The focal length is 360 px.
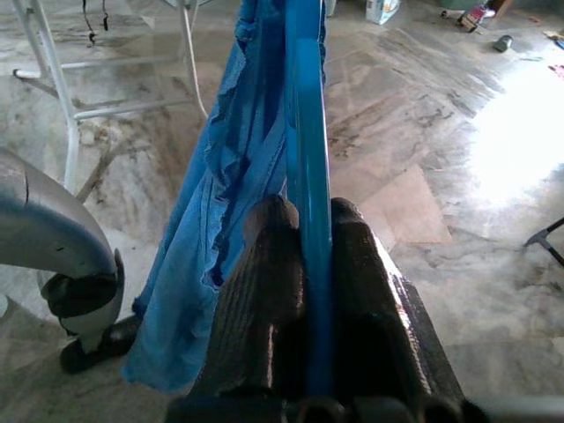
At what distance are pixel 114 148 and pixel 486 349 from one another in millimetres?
1132

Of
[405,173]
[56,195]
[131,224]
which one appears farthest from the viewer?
[405,173]

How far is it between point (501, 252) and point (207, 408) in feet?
4.12

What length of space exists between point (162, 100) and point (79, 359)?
0.81 metres

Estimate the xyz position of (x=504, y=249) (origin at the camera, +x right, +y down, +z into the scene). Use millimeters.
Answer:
(693, 136, 1110)

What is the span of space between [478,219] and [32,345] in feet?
4.07

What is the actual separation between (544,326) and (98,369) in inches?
43.51

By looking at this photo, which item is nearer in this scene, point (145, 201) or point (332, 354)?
point (332, 354)

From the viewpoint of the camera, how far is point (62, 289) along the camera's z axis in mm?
456

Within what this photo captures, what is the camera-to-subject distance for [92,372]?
690mm

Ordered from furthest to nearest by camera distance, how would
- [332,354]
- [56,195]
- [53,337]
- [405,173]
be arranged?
[405,173], [53,337], [56,195], [332,354]

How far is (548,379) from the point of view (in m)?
0.89

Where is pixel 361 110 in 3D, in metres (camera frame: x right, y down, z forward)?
(0.307, -0.364, 1.371)

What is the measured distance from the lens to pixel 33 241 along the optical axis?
0.36 m

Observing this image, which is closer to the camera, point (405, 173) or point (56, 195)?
point (56, 195)

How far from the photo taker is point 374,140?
1283 mm

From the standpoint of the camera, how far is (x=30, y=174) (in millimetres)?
348

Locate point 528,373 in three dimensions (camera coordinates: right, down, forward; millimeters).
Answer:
(609, 412, 884)

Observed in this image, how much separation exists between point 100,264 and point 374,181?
89.7cm

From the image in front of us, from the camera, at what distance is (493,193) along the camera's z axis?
49.55 inches

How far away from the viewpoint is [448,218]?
1137 millimetres

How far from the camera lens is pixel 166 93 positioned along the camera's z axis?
1212 millimetres

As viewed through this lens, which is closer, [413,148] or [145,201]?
[145,201]
